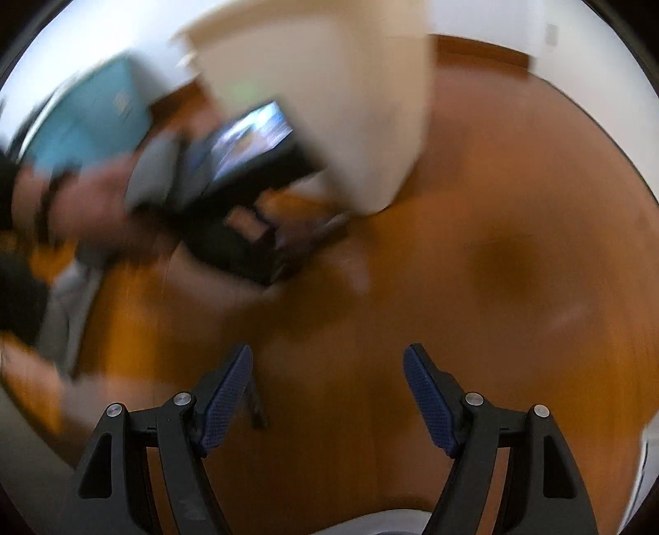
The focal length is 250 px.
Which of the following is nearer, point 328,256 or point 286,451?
point 286,451

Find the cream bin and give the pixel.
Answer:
(346, 103)

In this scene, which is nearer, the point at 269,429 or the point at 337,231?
the point at 269,429

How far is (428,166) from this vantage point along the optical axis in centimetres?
25.5

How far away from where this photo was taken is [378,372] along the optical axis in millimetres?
178

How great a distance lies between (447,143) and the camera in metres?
0.270

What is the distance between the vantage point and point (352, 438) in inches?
6.27

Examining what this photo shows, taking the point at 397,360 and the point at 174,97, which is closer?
the point at 397,360

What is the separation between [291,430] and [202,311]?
13.9 cm

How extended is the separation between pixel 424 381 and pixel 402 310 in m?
0.110

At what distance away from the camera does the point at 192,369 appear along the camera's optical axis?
0.202m

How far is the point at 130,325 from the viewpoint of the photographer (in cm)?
23.7

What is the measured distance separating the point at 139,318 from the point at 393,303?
27.9 cm

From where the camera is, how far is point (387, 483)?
0.456ft

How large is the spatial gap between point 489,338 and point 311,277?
159 millimetres

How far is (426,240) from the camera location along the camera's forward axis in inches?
8.51

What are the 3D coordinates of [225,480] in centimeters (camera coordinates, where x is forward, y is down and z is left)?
(15.4, 17.0, 8.7)

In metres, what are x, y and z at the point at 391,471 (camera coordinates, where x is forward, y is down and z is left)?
(0.143, 0.138, -0.047)
